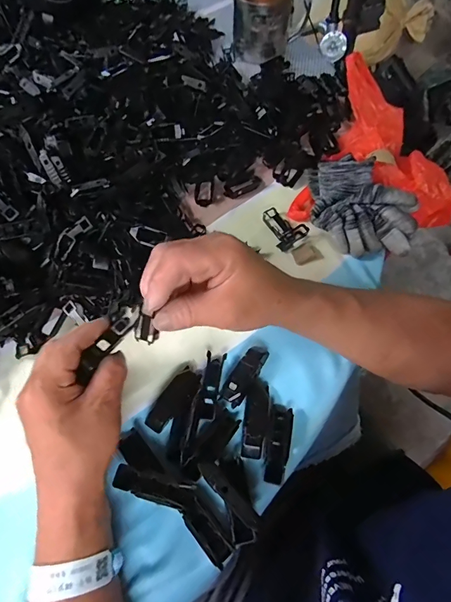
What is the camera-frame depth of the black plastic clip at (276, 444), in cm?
34.7
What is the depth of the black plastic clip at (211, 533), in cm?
31.2
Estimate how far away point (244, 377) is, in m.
0.365
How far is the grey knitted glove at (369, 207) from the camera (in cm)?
43.1
